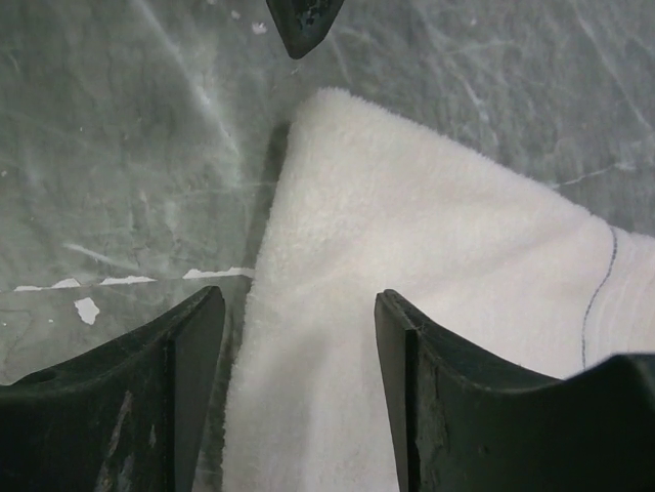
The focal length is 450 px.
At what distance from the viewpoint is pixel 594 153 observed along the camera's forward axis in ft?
1.056

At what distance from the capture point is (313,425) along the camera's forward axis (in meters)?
0.171

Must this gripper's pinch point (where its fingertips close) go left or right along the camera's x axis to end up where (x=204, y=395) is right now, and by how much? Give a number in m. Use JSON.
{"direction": "left", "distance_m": 0.025}

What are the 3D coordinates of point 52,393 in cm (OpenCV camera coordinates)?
(-3.8, 2.0, 6.0)

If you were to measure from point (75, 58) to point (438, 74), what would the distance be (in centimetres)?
17.5

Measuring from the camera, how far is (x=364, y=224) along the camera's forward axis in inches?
7.14

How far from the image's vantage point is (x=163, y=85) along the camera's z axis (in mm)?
162

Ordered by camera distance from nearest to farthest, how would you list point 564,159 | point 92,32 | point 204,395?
point 204,395 < point 92,32 < point 564,159

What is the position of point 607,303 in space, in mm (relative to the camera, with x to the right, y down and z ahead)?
(178, 37, 287)

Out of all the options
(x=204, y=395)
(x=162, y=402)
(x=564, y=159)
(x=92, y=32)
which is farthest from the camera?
(x=564, y=159)

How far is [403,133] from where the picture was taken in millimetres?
187

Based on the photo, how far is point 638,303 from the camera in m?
0.299

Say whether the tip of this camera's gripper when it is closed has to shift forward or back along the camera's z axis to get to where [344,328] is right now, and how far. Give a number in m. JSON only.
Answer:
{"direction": "forward", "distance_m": 0.030}

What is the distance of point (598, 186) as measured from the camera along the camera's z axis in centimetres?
32.3

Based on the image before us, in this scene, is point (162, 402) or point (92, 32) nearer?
point (162, 402)

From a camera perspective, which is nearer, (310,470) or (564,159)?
(310,470)

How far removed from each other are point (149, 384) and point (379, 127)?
0.133 m

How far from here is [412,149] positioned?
190mm

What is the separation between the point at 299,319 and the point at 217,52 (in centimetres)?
10.9

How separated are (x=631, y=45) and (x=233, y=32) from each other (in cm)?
34.6

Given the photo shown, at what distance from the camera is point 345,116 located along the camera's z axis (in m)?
0.173

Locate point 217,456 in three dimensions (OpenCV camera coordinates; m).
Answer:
(-0.042, 0.080, 0.168)

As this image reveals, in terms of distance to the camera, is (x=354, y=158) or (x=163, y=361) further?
(x=354, y=158)

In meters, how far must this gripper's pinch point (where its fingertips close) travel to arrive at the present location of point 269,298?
0.017

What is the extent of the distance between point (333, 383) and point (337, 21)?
0.162 m

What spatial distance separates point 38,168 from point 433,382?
0.137 m

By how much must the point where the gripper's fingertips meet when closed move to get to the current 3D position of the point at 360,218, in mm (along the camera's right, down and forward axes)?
(23, -29, 30)
